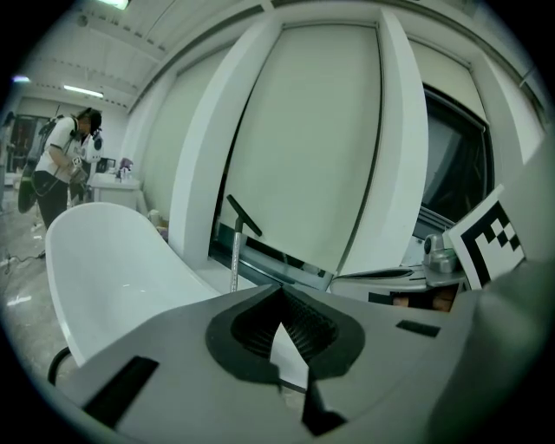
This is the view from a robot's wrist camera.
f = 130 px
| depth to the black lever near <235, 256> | 22.2 in |
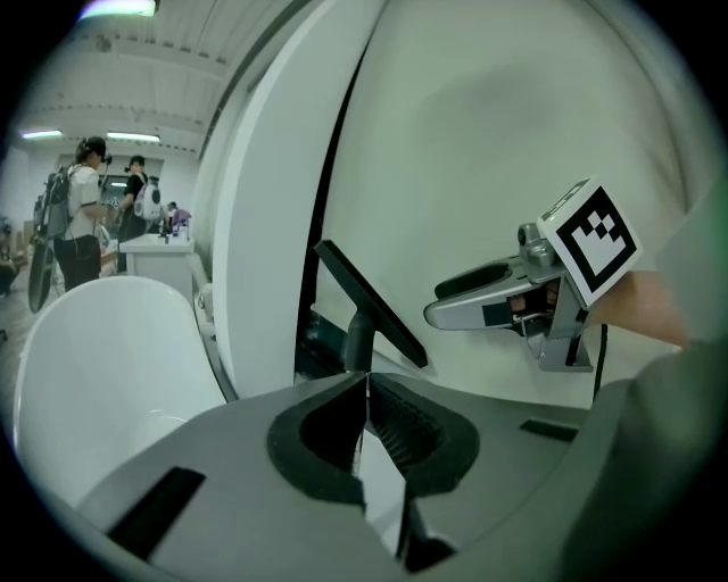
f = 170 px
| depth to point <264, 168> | 11.6 in |
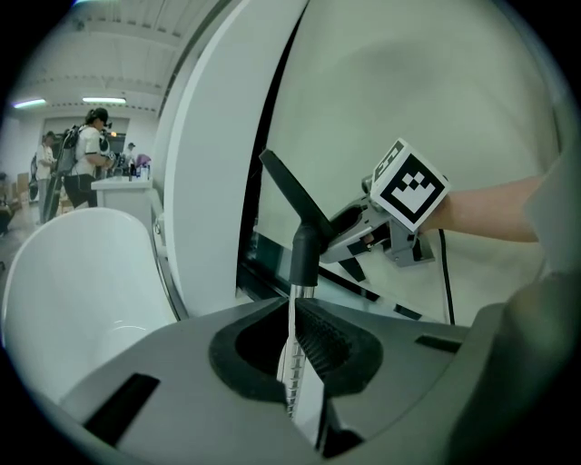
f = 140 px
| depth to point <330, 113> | 9.4 in |
